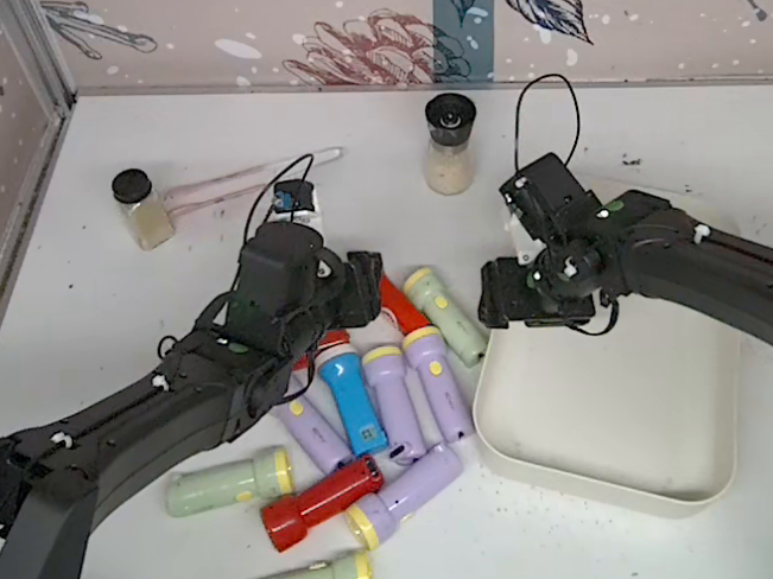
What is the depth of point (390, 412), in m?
0.89
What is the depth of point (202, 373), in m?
0.63
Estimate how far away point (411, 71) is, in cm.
126.3
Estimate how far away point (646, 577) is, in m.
0.82
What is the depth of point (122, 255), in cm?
106.5
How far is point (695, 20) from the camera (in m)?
1.21
